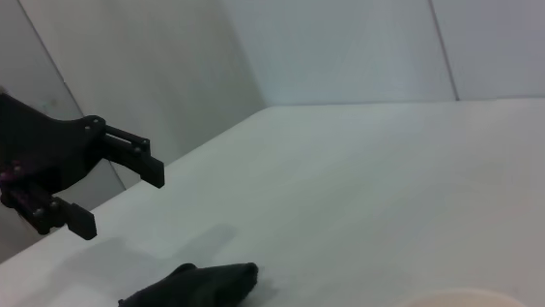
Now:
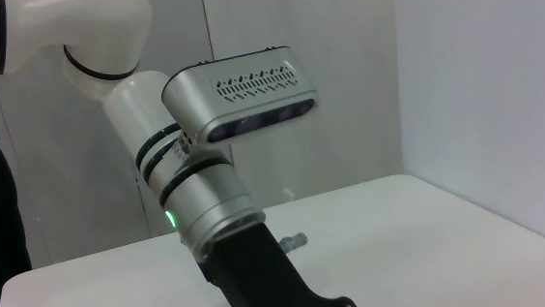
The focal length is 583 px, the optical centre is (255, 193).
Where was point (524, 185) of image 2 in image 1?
[359, 65]
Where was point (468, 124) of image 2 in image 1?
[299, 34]
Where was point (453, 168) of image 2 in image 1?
[303, 81]
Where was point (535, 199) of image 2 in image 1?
[372, 73]
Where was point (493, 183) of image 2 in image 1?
[337, 77]
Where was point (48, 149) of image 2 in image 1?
out of view
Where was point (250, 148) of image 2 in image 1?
hidden
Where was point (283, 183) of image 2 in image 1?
hidden
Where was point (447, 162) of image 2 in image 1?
[297, 77]
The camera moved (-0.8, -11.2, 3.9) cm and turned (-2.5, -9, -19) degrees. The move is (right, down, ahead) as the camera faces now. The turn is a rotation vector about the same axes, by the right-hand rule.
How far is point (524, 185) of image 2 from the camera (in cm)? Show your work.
Same point in image 1: (359, 65)
Lens distortion: small
With the camera's turn undone = (359, 65) rotated by (2.5, 9, 19) degrees = (500, 91)
Shift in y = 91 − 185 = -94 px
Pixels from centre = 91 − 193 = -102 px
Depth = (focal length × move down − pixels from centre × move ahead) / shift = (583 × (-11.2) − (-102) × 3.9) / (-94) = (-6529.6 − (-397.8)) / (-94) = -6131.8 / (-94) = 65.2 cm
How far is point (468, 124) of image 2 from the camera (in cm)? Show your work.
Same point in image 1: (299, 34)
Lens distortion: small
With the camera's turn undone = (299, 34) rotated by (2.5, 9, 19) degrees = (449, 41)
Shift in y = 41 − 124 = -83 px
Pixels from centre = 41 − 193 = -152 px
Depth = (focal length × move down − pixels from centre × move ahead) / shift = (583 × (-11.2) − (-152) × 3.9) / (-83) = (-6529.6 − (-592.8)) / (-83) = -5936.8 / (-83) = 71.5 cm
